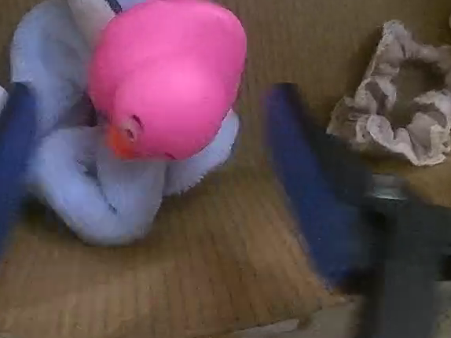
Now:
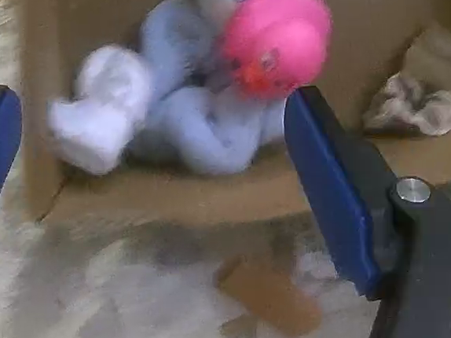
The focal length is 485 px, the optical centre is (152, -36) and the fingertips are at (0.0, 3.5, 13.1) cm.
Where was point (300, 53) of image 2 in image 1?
[182, 102]
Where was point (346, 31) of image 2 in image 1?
[300, 17]
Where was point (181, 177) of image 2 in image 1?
[63, 245]
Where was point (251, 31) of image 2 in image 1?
[121, 74]
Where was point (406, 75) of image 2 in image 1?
[379, 80]
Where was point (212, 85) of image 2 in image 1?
[98, 124]
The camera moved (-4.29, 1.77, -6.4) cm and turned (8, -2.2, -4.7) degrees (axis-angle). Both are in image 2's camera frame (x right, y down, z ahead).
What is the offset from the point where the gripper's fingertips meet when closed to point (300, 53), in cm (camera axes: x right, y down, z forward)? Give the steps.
Same point in image 1: (182, 102)
Lens distortion: small
Corrected for the turn = (182, 102) rotated by (-8, 2.2, 4.7) degrees = (188, 182)
Shift in y = 182 - 53 = 129 px
Pixels from centre = 182 - (-36) = 218 px
Depth = (focal length * move down - pixels from centre * move ahead) / shift = (485 * 1.77 - 218 * (-6.4)) / 129 = (858.45 - (-1395.2)) / 129 = 2253.65 / 129 = 17.5 cm
Right of the camera ≈ 5.6 cm
Down from the camera ≈ 3.4 cm
From the fingertips = (right, down, depth) - fingertips = (5.6, 3.4, 17.5) - (0.0, 3.5, 13.1) = (5.6, -0.1, 4.4) cm
Is that point where the fingertips would close? no
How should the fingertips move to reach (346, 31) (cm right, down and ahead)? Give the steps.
Same point in image 1: (300, 17)
Lens distortion: large, but it has little effect on this depth
Corrected for the turn = (300, 17) rotated by (-8, 2.2, 4.7) degrees = (317, 102)
Shift in y = 102 - 31 = 71 px
Pixels from centre = 102 - (-36) = 138 px
Depth = (focal length * move down - pixels from centre * move ahead) / shift = (485 * 1.77 - 138 * (-6.4)) / 71 = (858.45 - (-883.2)) / 71 = 1741.65 / 71 = 24.5 cm
Right of the camera ≈ 10.5 cm
Down from the camera ≈ 3.6 cm
From the fingertips = (right, down, depth) - fingertips = (10.5, 3.6, 24.5) - (0.0, 3.5, 13.1) = (10.5, 0.1, 11.4) cm
Is that point where the fingertips would close? no
